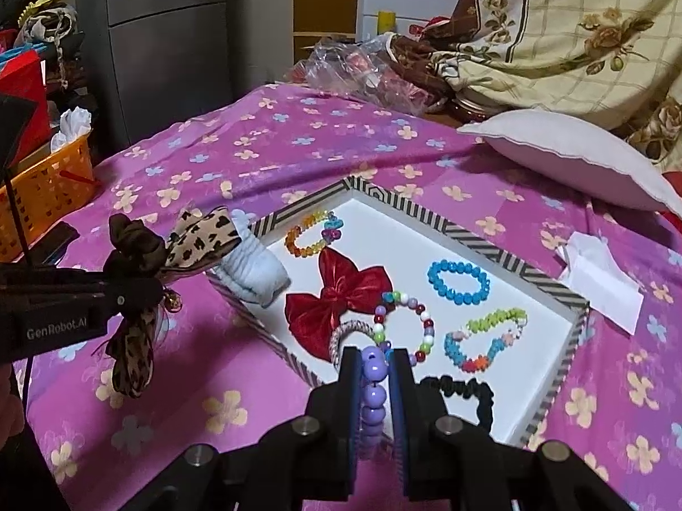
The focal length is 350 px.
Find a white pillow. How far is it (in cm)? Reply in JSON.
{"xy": [571, 160], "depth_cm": 43.9}
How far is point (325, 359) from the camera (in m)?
0.279
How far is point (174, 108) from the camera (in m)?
1.134
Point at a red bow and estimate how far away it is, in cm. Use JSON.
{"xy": [340, 301], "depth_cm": 31.1}
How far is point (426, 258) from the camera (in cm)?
38.0
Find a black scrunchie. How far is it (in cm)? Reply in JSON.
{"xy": [464, 391], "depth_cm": 25.9}
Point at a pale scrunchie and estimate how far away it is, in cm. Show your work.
Location: (255, 273)
Endpoints: (217, 280), (269, 248)
Apparent size = √((269 - 217)² + (280 - 248)²) = 61 px
Physical size ≈ 5.9 cm
Depth = focal length × physical size / apparent size = 350 × 5.9 / 61 = 33.9 cm
